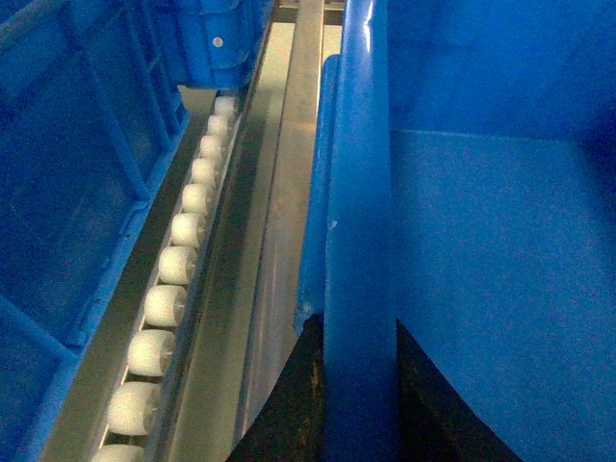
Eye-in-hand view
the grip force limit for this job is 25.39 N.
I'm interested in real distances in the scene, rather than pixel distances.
> Calculate the distance from the spot at column 70, row 324 to the spot at column 109, row 255.
Roughly 61 millimetres
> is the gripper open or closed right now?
looks closed on something blue
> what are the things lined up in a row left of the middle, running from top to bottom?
they're small rollers set in a rail.
> how far away is the blue box at column 67, row 182 from the camera in this shot
Roughly 230 millimetres
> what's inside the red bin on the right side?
it's not red, that bin is blue
> quick check: the spot at column 135, row 125 or the spot at column 523, row 302 closer to cam?
The spot at column 523, row 302
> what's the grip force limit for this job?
the grip force limit is 25.39 N.
